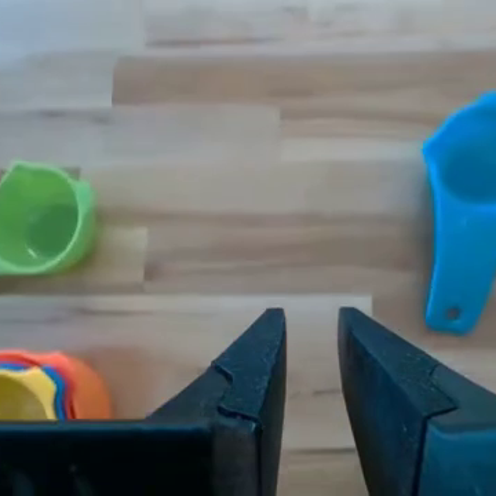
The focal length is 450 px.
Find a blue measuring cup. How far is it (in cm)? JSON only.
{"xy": [481, 152], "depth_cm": 26.4}
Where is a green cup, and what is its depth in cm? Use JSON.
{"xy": [22, 234], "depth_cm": 29.1}
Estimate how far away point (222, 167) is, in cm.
29.8
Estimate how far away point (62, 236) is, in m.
0.296
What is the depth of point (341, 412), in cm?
26.5
